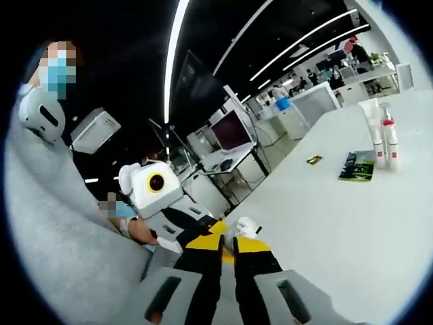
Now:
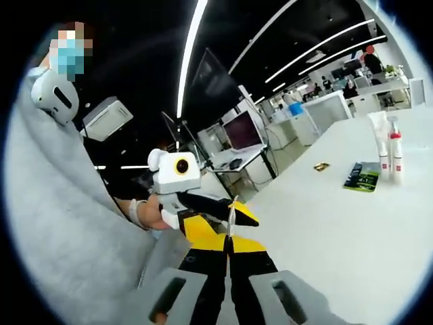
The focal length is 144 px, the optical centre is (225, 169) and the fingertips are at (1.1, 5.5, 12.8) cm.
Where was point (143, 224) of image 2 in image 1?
[136, 238]
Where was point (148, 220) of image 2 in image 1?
[140, 236]
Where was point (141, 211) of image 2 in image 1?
[133, 227]
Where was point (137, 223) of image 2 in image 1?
[130, 238]
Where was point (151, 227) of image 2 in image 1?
[145, 242]
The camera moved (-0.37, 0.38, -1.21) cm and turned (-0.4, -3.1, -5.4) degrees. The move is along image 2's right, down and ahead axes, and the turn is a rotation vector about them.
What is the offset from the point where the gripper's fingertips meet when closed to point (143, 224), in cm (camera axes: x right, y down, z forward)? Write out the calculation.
Match in image 1: (136, 238)
Lens distortion: too large to triangulate
Depth ≈ 25.4 cm
Right of the camera ≈ -17.4 cm
Down from the camera ≈ 11.7 cm
Offset = (right, down, depth) - fingertips = (-17.4, 11.7, 25.4) - (1.1, 5.5, 12.8) = (-18.5, 6.2, 12.6) cm
Between the fingers? no
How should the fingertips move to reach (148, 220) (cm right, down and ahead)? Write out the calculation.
Match in image 1: (140, 236)
Lens distortion: too large to triangulate
Depth ≈ 24.2 cm
Right of the camera ≈ -15.2 cm
Down from the camera ≈ 10.0 cm
Offset = (right, down, depth) - fingertips = (-15.2, 10.0, 24.2) - (1.1, 5.5, 12.8) = (-16.3, 4.5, 11.4) cm
Between the fingers? no
